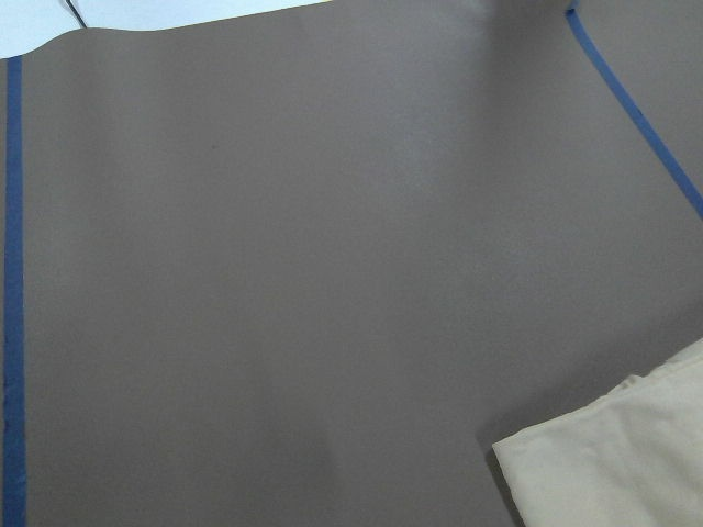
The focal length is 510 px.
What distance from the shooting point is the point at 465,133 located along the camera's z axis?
0.33 meters

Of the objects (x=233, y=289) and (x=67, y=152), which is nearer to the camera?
(x=233, y=289)

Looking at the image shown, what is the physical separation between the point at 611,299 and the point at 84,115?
34.1cm

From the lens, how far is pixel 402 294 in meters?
0.28

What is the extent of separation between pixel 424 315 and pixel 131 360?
0.503ft

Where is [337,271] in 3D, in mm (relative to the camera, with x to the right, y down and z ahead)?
(-8, 3, 285)

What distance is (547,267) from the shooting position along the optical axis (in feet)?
0.95

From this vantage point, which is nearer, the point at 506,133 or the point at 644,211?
the point at 644,211

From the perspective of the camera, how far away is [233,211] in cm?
30.1

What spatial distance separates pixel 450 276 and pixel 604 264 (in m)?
0.09

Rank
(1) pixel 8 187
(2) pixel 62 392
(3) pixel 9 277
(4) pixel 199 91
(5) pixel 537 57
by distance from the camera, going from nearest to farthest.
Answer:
(2) pixel 62 392 < (3) pixel 9 277 < (1) pixel 8 187 < (4) pixel 199 91 < (5) pixel 537 57

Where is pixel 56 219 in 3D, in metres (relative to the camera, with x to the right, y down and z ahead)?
(-0.171, -0.027, 0.295)

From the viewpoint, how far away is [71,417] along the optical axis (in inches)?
9.66

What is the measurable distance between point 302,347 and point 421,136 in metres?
0.16

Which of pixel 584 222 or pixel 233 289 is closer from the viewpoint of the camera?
pixel 233 289

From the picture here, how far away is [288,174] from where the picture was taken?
12.38 inches

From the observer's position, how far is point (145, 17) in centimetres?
53.1

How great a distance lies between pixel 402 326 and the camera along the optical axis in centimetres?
27.2

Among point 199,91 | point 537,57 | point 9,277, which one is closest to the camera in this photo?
point 9,277

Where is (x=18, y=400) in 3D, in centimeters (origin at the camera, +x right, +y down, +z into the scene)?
(-16.3, 6.5, 24.8)

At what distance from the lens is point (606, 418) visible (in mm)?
250

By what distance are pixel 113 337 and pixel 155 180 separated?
10.0 centimetres

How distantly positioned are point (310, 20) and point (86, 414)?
30.2 centimetres
